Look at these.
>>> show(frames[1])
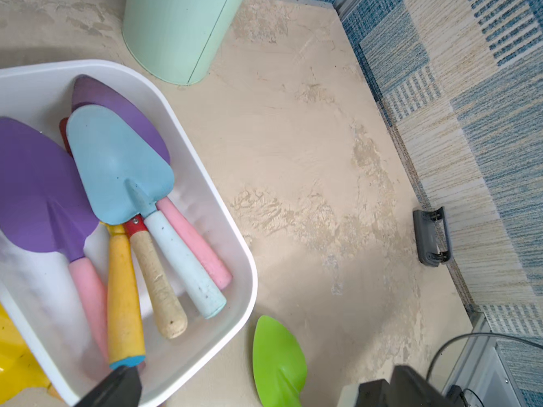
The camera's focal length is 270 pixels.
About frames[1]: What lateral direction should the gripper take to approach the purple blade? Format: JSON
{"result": "left"}
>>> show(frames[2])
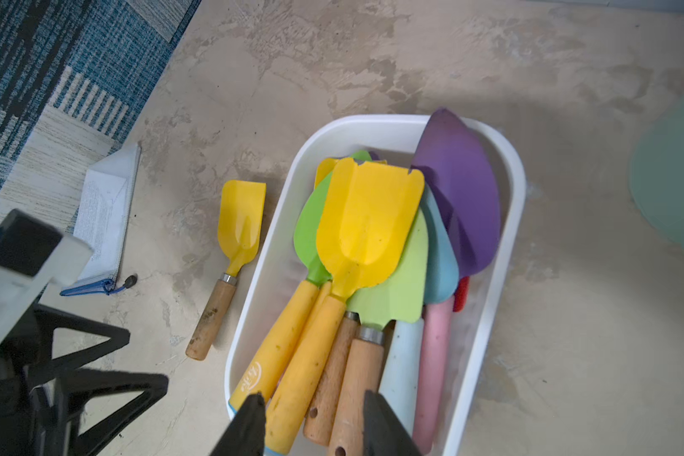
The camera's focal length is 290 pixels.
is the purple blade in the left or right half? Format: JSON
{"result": "right"}
